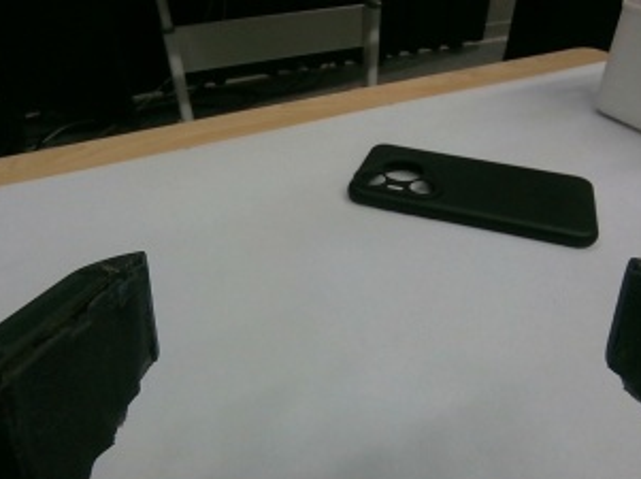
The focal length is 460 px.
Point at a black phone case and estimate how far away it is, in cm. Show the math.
Position in the image: (531, 203)
Opposite edges: (359, 168), (595, 215)
Size in pixels = √((595 - 359)² + (215 - 168)²) = 241 px
Physical size ≈ 16.1 cm
Distance from the camera = focal length × physical size / size in pixels = 460 × 16.1 / 241 = 30.7 cm
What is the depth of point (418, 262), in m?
0.277
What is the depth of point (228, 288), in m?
0.260
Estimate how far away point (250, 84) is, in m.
2.110
